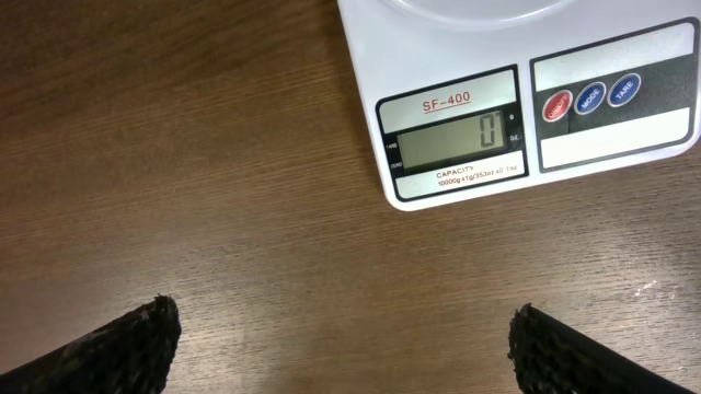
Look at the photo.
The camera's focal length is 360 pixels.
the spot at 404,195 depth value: 191 millimetres
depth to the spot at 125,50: 209 millimetres
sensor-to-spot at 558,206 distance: 198 millimetres
